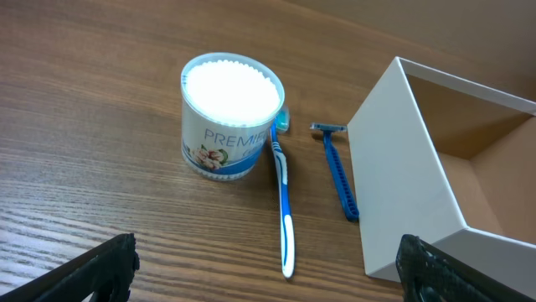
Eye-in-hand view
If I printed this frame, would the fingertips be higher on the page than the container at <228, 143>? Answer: no
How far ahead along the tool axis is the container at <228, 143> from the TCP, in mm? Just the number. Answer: 117
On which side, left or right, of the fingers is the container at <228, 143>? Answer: left
